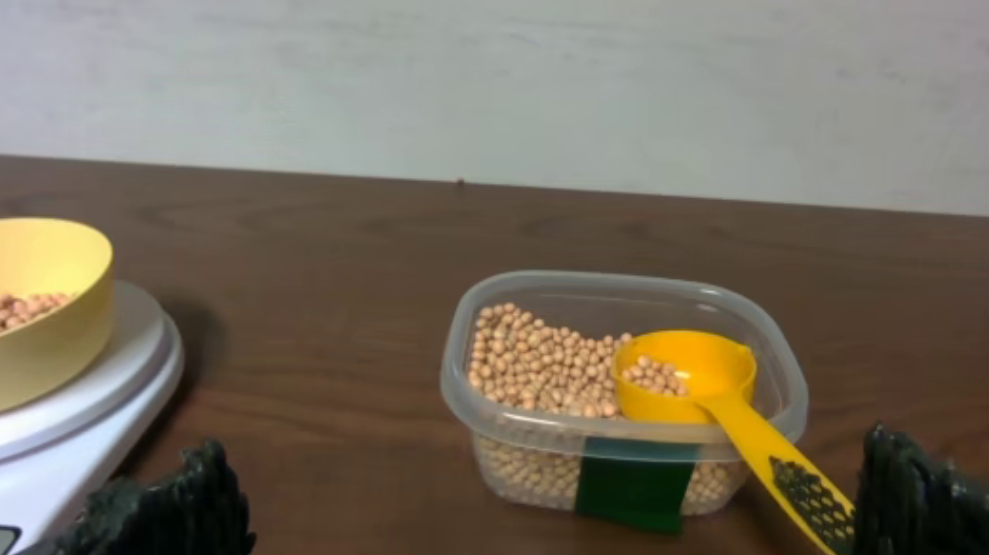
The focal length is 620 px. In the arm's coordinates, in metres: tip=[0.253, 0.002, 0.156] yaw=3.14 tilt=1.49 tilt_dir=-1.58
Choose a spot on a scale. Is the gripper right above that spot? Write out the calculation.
Scale: at (21, 459)
Where the gripper would land: below the picture
Gap right in the picture: about -0.217 m
Gap up in the picture: about 0.128 m
Picture right, in the arm's axes = (cos(yaw), sin(yaw)) = (cos(3.14), sin(3.14)) = (-1.000, 0.002)
Picture up, in the arm's axes = (-sin(yaw), cos(yaw)) = (-0.002, -1.000)
Move = gap right * picture right + gap up * picture up = -0.217 * (-1.000, 0.002) + 0.128 * (-0.002, -1.000) = (0.217, -0.128) m
Target = tip + move = (0.253, 0.002) + (0.217, -0.128) = (0.470, -0.126) m
Length of the move = sqrt(0.217^2 + (-0.128)^2) = 0.252 m
Lined up (within 0.02 m)? 0.252 >= 0.02, so no
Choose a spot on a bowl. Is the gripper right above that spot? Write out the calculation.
Bowl: at (18, 257)
Where the gripper would land: below the picture
Gap right in the picture: about -0.266 m
Gap up in the picture: about 0.217 m
Picture right, in the arm's axes = (cos(yaw), sin(yaw)) = (cos(3.14), sin(3.14)) = (-1.000, 0.002)
Picture up, in the arm's axes = (-sin(yaw), cos(yaw)) = (-0.002, -1.000)
Move = gap right * picture right + gap up * picture up = -0.266 * (-1.000, 0.002) + 0.217 * (-0.002, -1.000) = (0.266, -0.218) m
Target = tip + move = (0.253, 0.002) + (0.266, -0.218) = (0.519, -0.216) m
Length of the move = sqrt(0.266^2 + (-0.218)^2) = 0.344 m
Lined up (within 0.02 m)? 0.344 >= 0.02, so no
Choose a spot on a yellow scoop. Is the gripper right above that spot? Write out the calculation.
Yellow scoop: at (716, 362)
Where the gripper would land: below the picture
Gap right in the picture: about 0.092 m
Gap up in the picture: about 0.175 m
Picture right, in the arm's axes = (cos(yaw), sin(yaw)) = (cos(3.14), sin(3.14)) = (-1.000, 0.002)
Picture up, in the arm's axes = (-sin(yaw), cos(yaw)) = (-0.002, -1.000)
Move = gap right * picture right + gap up * picture up = 0.092 * (-1.000, 0.002) + 0.175 * (-0.002, -1.000) = (-0.092, -0.175) m
Target = tip + move = (0.253, 0.002) + (-0.092, -0.175) = (0.161, -0.173) m
Length of the move = sqrt((-0.092)^2 + (-0.175)^2) = 0.198 m
Lined up (within 0.02 m)? 0.198 >= 0.02, so no
